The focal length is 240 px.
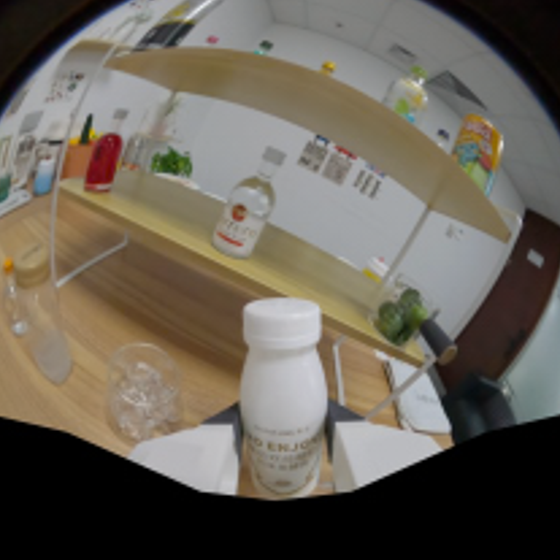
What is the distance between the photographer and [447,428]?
13.12 inches

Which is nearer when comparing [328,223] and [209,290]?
[209,290]

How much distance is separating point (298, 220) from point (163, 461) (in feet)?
6.661

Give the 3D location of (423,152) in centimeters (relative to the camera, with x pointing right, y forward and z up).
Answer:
(11.8, 14.6, 10.6)

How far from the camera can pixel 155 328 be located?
0.287 m

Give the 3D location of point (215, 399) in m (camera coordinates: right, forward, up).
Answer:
(-0.076, 0.244, -0.139)

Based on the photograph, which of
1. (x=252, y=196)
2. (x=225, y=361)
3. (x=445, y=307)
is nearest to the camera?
(x=252, y=196)

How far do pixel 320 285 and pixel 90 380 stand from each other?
27.4 cm

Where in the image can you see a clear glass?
(144,388)

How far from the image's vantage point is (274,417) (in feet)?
0.296

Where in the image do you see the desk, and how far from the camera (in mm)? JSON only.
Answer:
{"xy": [136, 288], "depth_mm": 331}

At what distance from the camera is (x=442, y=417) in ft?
1.174

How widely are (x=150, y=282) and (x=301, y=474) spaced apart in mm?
364

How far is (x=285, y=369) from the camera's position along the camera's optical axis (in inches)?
3.61

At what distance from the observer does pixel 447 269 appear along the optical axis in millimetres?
1990

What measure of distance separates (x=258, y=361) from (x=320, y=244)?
79.90 inches

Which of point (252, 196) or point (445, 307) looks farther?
point (445, 307)

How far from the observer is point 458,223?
5.865ft

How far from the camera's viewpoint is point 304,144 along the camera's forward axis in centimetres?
171.3
